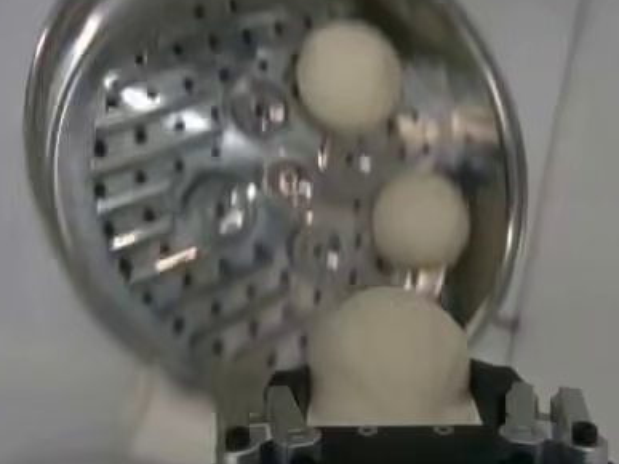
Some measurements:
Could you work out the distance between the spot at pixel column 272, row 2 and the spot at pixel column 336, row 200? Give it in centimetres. about 14.9 centimetres
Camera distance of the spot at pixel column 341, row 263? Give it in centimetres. about 37.4 centimetres
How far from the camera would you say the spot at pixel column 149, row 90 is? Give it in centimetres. about 34.8 centimetres
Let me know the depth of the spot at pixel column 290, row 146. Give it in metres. about 0.375 metres
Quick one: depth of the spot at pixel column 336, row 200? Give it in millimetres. about 380 millimetres
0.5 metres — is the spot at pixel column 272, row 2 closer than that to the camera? yes
